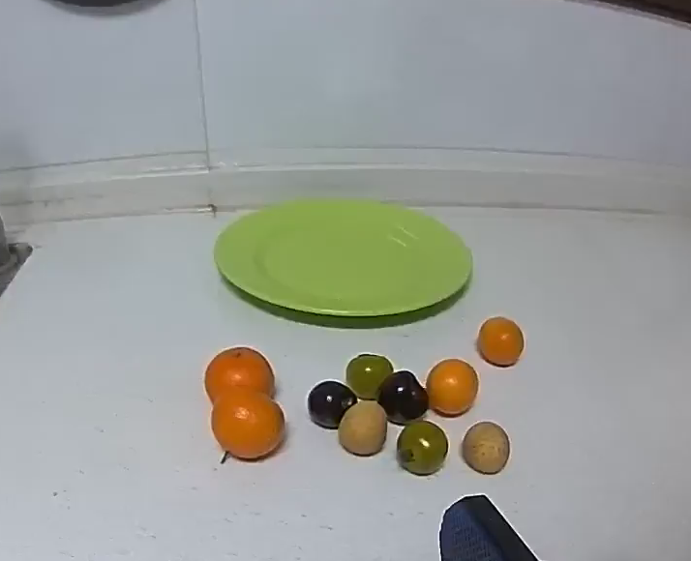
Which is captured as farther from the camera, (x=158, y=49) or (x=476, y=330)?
(x=158, y=49)

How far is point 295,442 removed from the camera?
325 millimetres

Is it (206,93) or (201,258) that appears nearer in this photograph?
(201,258)

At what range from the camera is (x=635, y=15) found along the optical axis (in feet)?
2.000

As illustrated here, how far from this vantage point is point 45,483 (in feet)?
0.910

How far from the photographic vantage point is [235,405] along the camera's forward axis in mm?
298

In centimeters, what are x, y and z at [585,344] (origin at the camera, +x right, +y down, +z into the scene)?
(18.9, 4.5, 43.6)

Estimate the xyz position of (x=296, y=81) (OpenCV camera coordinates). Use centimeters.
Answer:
(-4.4, -20.7, 59.7)

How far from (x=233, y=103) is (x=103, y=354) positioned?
322 millimetres

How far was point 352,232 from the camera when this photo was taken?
1.884ft

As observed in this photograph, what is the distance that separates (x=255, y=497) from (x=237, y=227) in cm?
30.5

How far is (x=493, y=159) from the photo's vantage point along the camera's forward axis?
667 millimetres

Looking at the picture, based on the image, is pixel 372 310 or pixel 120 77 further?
pixel 120 77

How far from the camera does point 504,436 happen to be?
0.311 meters

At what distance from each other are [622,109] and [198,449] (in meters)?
0.634

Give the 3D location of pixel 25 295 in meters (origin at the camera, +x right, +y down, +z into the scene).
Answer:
(-0.271, 0.010, 0.456)

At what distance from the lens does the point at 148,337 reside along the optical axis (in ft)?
1.347

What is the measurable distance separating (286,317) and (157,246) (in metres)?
0.180

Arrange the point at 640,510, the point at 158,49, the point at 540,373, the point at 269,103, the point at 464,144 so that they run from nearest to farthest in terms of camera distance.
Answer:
the point at 640,510 → the point at 540,373 → the point at 158,49 → the point at 269,103 → the point at 464,144

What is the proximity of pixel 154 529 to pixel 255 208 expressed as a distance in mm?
429

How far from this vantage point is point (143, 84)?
57.0cm

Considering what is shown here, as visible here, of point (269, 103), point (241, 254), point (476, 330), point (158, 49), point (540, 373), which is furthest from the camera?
point (269, 103)

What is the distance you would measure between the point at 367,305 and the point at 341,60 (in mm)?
289
